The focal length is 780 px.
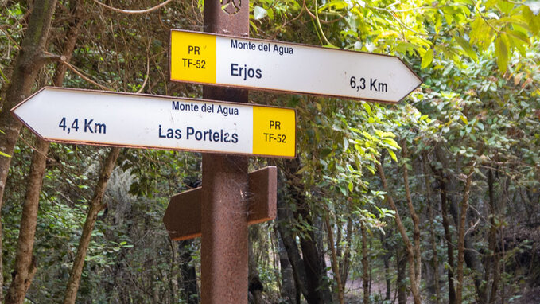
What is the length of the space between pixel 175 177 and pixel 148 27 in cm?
337

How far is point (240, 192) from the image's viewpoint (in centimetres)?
276

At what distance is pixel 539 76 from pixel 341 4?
4785 mm

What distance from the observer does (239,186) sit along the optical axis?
9.06ft

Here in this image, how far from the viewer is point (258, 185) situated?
108 inches

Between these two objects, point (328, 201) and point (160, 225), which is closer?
point (328, 201)

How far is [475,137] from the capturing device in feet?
30.1

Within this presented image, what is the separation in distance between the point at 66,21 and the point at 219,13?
3.60 m

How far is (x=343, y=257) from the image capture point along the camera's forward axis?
11.2 metres

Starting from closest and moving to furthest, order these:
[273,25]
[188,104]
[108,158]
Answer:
[188,104]
[273,25]
[108,158]

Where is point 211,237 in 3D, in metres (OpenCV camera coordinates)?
(-0.20, 0.29, 2.68)

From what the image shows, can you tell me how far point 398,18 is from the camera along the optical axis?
16.1ft

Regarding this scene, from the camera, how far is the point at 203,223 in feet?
8.94

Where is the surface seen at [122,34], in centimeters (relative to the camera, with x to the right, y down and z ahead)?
(-109, -86, 590)

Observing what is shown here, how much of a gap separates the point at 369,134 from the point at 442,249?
25.3 feet

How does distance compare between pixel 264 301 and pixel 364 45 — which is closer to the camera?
pixel 364 45

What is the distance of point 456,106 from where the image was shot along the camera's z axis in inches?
342

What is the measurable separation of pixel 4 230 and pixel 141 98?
7.33 m

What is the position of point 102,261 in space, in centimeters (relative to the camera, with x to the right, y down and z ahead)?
(-246, 162, 1156)

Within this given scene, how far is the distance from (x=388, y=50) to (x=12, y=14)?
249cm

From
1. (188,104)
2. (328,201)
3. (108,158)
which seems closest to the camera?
(188,104)

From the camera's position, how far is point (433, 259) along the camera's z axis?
1308 cm

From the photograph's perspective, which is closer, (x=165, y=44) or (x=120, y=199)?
(x=165, y=44)
